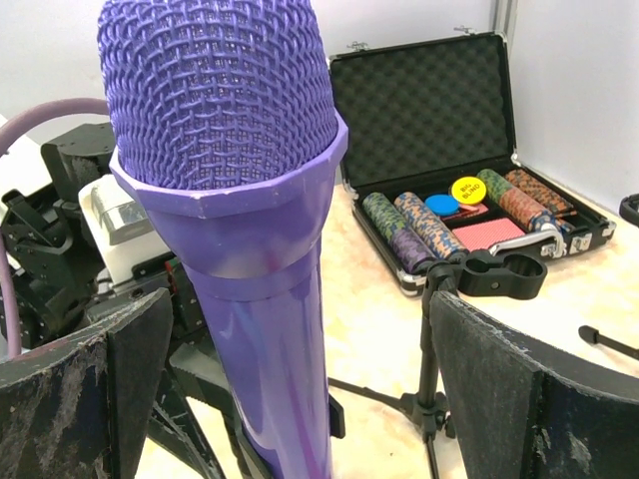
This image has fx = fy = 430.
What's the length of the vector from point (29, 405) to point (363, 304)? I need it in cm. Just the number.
47.8
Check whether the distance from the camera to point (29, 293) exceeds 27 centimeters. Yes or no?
yes
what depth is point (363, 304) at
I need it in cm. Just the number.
53.4
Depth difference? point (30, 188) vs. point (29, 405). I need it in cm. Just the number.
24.3
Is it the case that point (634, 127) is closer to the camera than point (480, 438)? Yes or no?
no
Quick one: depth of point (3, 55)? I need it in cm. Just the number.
56.5
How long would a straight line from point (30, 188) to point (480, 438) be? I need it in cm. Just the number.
33.9
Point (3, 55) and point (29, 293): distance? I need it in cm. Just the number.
38.8
